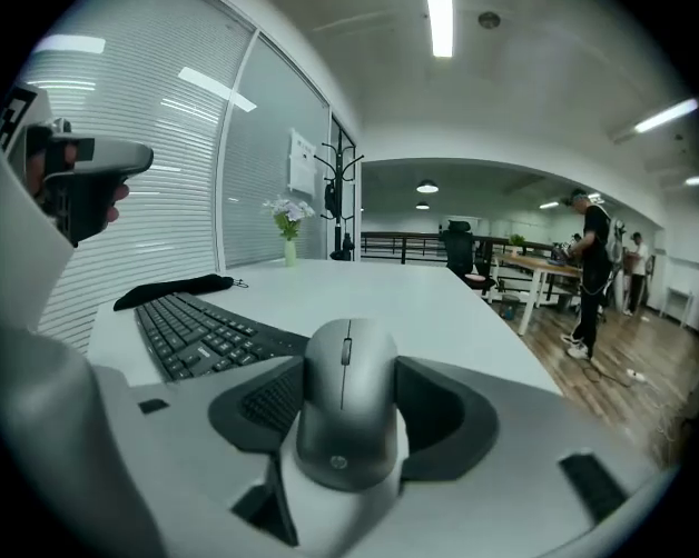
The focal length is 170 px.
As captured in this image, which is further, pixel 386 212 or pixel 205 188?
pixel 386 212

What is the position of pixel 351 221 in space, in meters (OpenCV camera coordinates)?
(0.023, -0.795, 2.251)

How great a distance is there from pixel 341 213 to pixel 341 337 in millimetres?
1235

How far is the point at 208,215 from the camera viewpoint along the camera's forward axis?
0.60 m

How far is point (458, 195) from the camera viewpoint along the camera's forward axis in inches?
175.05

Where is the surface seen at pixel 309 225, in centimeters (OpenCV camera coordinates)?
(-32.5, -44.4, 132.4)

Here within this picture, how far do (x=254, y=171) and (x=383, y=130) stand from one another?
2376mm

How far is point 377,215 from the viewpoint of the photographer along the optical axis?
5661mm

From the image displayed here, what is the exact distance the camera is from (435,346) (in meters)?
0.20

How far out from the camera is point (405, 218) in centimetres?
533.9

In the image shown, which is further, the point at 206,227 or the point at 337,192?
the point at 337,192

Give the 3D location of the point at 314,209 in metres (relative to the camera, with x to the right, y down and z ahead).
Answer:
(-0.300, -0.593, 1.353)

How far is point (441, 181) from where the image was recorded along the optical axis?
449.1 centimetres

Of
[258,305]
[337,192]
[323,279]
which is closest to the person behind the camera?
[258,305]

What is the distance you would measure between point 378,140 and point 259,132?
84.27 inches

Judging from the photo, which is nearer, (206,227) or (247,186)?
(206,227)

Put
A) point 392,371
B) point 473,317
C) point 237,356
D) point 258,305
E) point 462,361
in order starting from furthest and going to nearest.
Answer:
point 258,305 → point 473,317 → point 462,361 → point 237,356 → point 392,371

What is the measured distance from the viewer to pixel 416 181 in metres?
4.83

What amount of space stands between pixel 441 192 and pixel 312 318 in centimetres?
597.5

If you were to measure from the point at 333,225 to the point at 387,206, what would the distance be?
14.864 ft

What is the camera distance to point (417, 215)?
5166 mm

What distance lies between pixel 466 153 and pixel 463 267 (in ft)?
5.42

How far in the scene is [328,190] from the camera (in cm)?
117.9
